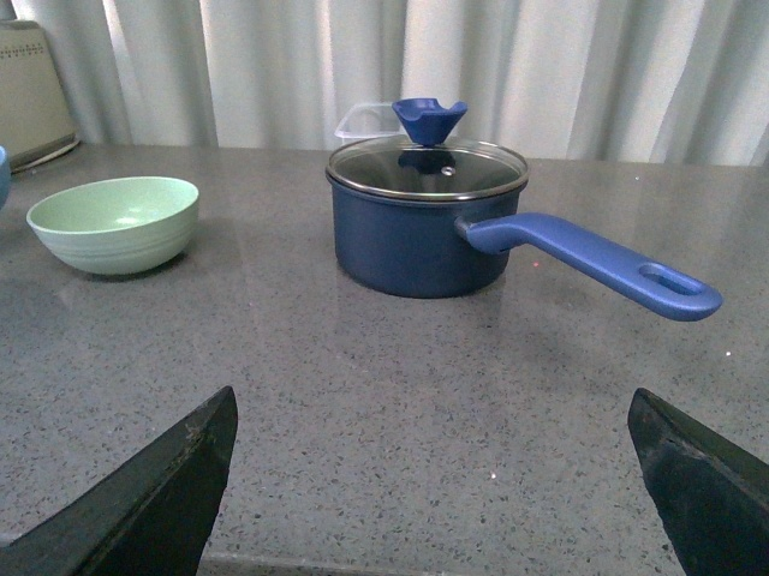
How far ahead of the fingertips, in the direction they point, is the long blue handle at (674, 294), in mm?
The forward distance from the fingertips along the gripper's axis to the long blue handle at (674, 294) is 111 mm.

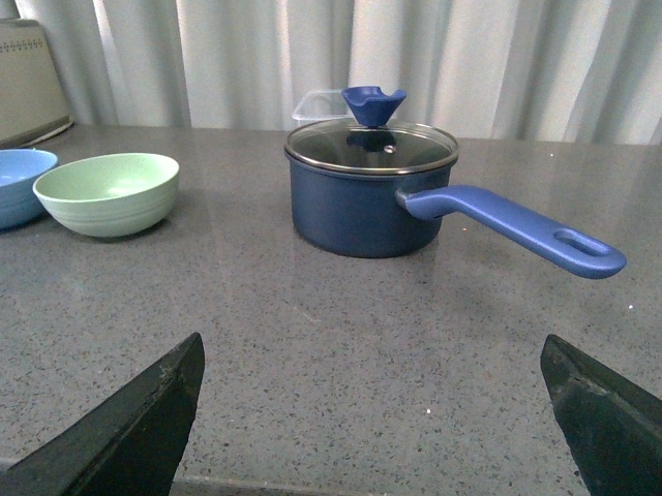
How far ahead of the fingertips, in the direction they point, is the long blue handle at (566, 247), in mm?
The forward distance from the fingertips along the gripper's axis to the long blue handle at (566, 247) is 118 mm.

